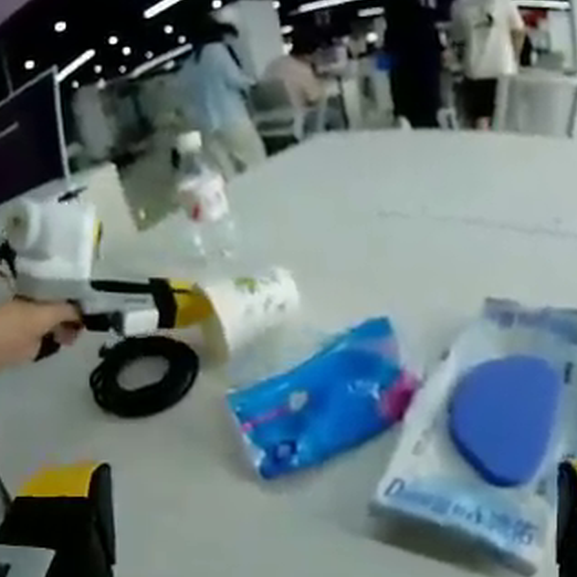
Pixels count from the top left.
object width the blue tissue pack (cm) = 7
estimated 3D distance, the blue lid at (492, 424) to the cup at (251, 307) (cm) = 20
the cup/the blue lid farther from lens = cup
